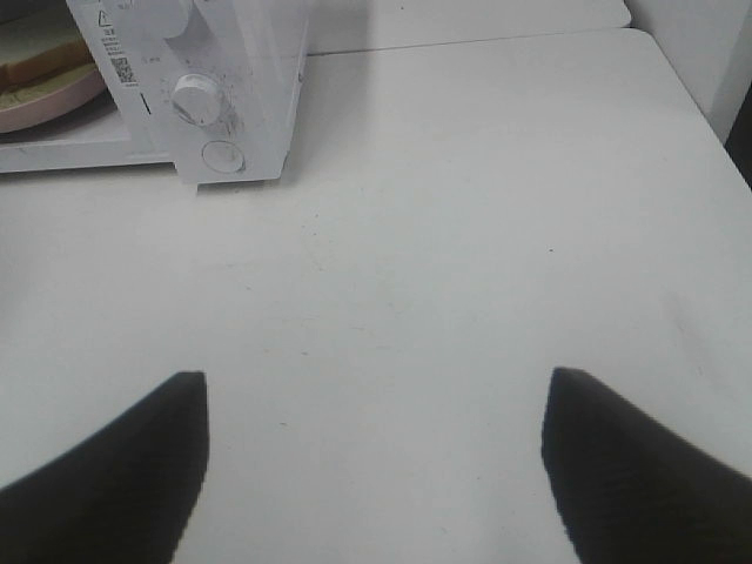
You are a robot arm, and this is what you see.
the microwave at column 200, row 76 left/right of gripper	Left.
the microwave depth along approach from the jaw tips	37.6 centimeters.
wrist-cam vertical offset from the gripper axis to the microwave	4.2 centimeters up.
